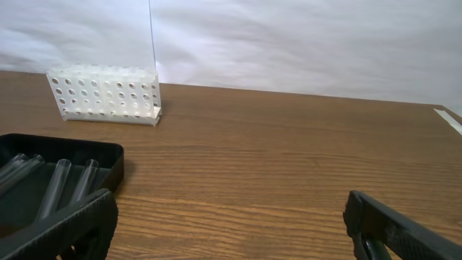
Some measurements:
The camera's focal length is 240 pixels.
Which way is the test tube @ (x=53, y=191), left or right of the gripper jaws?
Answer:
left
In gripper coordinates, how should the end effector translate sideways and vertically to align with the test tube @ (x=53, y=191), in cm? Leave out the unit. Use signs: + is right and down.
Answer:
[-23.0, 13.6]
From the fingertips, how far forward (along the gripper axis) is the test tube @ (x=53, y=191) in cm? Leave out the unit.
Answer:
15.2
